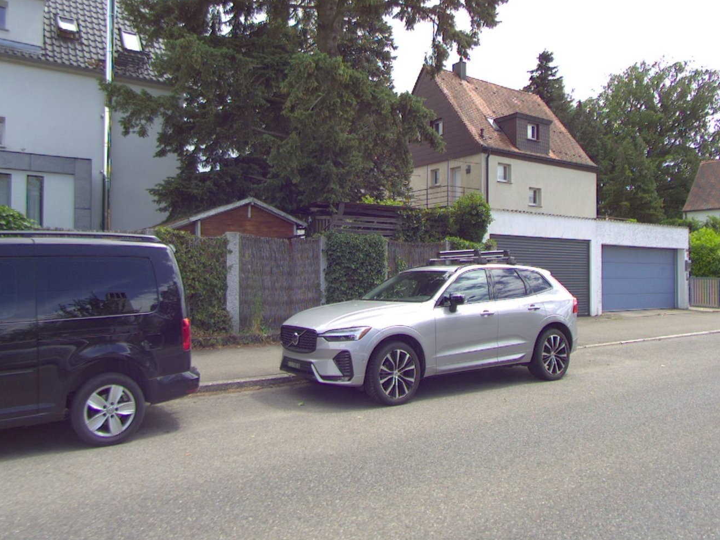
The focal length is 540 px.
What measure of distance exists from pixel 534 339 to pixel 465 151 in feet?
64.1

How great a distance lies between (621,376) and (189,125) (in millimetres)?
12004

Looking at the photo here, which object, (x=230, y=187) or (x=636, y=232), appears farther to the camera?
(x=636, y=232)

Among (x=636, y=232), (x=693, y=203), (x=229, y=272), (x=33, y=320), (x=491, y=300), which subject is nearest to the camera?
(x=33, y=320)

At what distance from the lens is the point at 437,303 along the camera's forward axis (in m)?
6.94

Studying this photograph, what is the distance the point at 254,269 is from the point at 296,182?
15.1 feet

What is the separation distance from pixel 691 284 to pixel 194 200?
18561 millimetres

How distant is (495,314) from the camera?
24.4 feet

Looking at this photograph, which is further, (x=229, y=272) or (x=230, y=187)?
(x=230, y=187)

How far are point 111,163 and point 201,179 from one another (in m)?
4.33

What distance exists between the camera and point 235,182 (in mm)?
16497

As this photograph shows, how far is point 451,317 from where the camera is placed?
6.97m

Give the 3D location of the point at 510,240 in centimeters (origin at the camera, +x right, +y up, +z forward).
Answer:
(418, 80, 1560)

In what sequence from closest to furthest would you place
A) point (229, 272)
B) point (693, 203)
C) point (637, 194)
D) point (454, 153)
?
1. point (229, 272)
2. point (454, 153)
3. point (637, 194)
4. point (693, 203)

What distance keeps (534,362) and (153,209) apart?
12933mm

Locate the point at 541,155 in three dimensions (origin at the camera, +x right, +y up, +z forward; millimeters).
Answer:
(9190, 5637, 28269)

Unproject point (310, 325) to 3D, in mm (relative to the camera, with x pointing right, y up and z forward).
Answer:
(-586, -620, 6318)

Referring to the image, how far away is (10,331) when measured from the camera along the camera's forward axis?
4289 millimetres

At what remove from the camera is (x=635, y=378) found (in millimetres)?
7836

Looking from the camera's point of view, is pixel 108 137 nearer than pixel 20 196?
No

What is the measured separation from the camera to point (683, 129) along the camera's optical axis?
67097mm

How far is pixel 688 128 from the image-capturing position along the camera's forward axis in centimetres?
6140

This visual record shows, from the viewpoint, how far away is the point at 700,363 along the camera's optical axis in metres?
9.09
